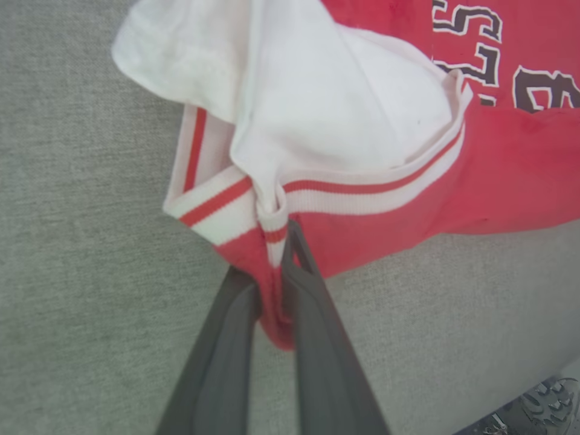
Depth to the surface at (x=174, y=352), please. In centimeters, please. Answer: 12.2 cm
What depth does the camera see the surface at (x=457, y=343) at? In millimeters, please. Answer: 178 mm
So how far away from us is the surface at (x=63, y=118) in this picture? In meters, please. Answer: 0.111 m
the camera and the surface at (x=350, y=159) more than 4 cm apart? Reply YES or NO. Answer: YES
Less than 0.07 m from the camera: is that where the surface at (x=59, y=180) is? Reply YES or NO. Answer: NO
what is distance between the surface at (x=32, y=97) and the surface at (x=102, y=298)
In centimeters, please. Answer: 8.2 cm
